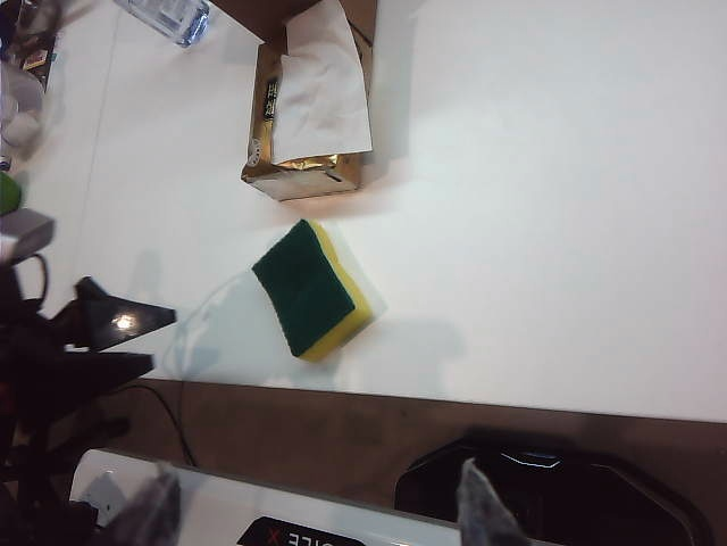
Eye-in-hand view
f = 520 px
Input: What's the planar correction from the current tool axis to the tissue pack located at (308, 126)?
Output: 50 mm to the left and 41 mm down.
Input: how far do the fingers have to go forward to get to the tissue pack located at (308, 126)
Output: 366 mm.
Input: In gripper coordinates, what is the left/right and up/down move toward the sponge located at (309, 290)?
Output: 48 mm to the left and 157 mm down.
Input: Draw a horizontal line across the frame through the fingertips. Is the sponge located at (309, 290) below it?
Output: No.
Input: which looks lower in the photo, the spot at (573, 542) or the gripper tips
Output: The spot at (573, 542).
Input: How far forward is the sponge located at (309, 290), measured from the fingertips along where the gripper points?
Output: 295 mm.
